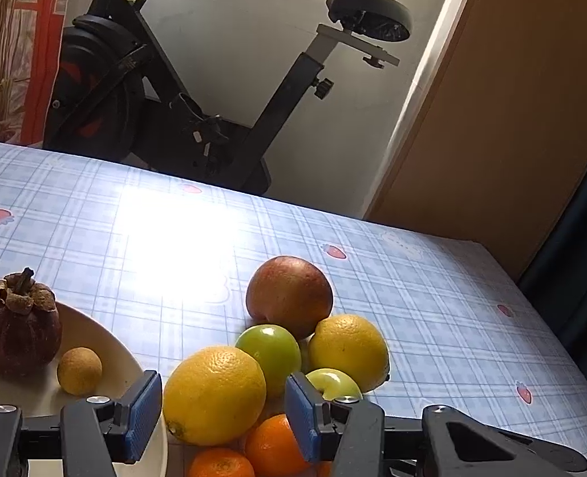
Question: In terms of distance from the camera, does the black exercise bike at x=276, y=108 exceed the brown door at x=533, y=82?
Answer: yes

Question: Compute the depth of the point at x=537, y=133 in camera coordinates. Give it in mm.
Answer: ~642 mm

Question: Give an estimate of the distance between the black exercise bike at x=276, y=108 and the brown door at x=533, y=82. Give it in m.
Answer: ~0.627 m

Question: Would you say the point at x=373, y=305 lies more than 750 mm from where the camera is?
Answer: no

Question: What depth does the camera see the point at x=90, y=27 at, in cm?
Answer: ~100.4 cm

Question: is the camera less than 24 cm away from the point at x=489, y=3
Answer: no

